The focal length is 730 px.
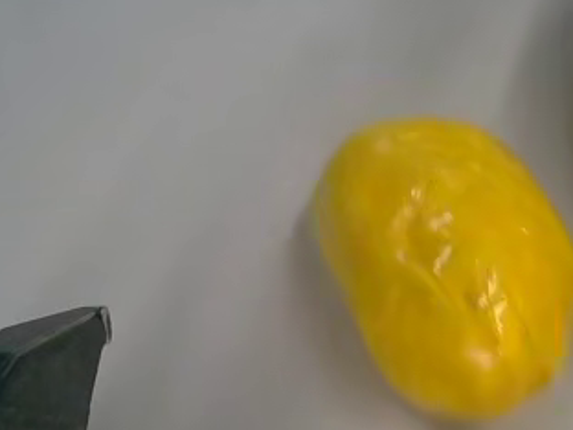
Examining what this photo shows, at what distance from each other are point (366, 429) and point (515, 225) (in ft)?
0.204

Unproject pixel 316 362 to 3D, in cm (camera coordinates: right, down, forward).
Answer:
(0.8, 3.9, 18.8)

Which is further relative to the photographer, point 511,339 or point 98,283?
point 98,283

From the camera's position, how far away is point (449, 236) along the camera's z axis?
15.4cm

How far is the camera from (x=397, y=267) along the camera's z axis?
15.5 centimetres

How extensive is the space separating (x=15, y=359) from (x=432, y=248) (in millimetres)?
100

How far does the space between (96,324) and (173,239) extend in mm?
115

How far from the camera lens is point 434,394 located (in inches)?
6.00

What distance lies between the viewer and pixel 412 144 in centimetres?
16.8

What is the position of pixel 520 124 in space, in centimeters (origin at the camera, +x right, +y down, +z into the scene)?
(7.6, -2.9, 23.6)

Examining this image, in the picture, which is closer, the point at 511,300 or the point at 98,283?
the point at 511,300

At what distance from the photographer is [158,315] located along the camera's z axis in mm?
199

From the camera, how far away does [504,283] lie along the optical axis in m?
0.149

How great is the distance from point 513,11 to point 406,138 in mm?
130

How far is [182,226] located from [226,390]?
54mm

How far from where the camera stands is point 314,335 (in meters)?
0.192

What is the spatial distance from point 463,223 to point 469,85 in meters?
0.107

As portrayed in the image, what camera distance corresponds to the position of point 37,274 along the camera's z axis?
210 mm

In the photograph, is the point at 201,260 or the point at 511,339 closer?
the point at 511,339

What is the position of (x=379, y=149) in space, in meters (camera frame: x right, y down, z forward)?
(0.021, -0.015, 0.169)

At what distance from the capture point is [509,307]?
0.148m
